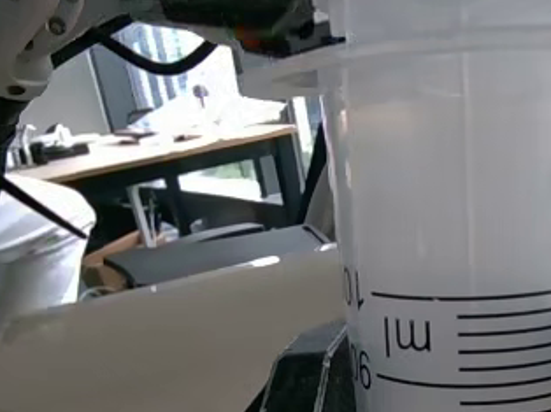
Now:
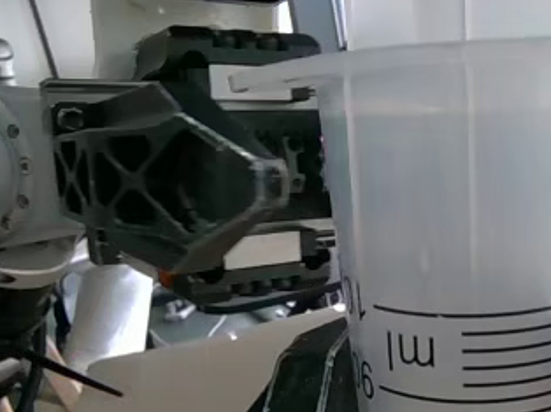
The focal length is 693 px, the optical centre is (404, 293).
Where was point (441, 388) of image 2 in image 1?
moved
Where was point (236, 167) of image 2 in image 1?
moved
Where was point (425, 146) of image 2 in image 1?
moved
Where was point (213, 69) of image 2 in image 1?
out of view
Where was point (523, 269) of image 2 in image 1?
moved
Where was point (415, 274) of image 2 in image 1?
moved
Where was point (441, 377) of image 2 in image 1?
moved
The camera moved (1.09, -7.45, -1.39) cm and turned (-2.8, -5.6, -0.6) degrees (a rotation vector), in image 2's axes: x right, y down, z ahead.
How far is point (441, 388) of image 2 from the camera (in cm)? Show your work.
Match in image 1: it moved, so can't triangulate
Depth by eye: about 8.0 cm
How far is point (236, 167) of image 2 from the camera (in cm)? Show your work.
Match in image 1: it moved, so can't triangulate
Depth by eye: about 9.0 cm
